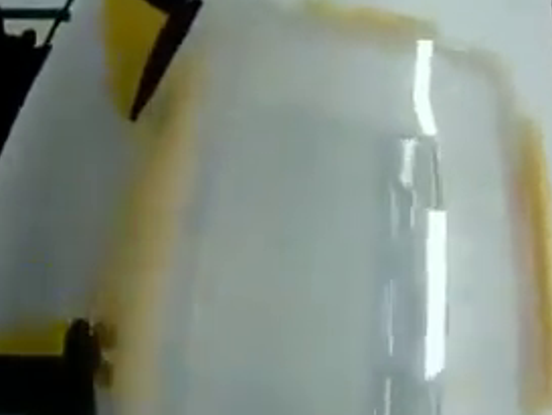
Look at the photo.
The distance from the camera to the spot at <427, 179> is 23.2 centimetres.
Between the spot at <148, 335> and the spot at <516, 341>, the distance is 19.0 centimetres.
The distance separating the spot at <187, 94> and the spot at <278, 108> is roughly 5.4 centimetres.
The distance between the lens and the spot at <453, 272> is 21.3 centimetres.
Seen from the camera, the spot at <136, 395> lies at a depth of 18.0 centimetres.
Between the spot at <148, 335> and the spot at <187, 94>, the object deeper in the scene is the spot at <187, 94>.
The spot at <516, 341> lies at roughly 20.0 centimetres from the camera.
